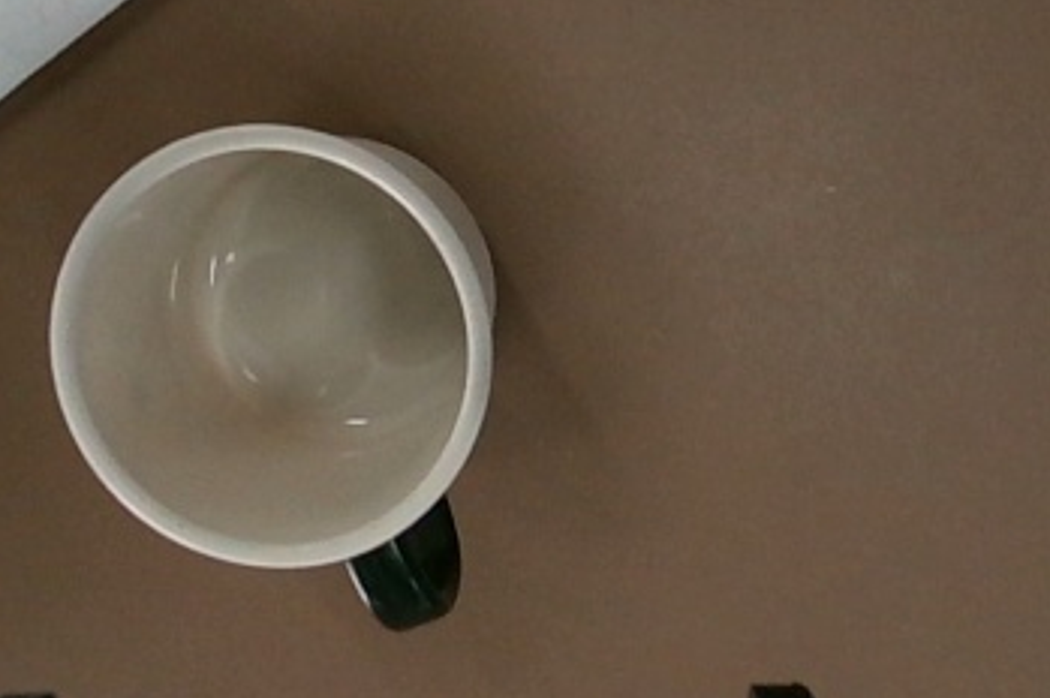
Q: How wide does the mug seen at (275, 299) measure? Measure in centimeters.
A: 9.5 cm
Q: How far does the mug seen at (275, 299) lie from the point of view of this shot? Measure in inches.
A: 13.0 in
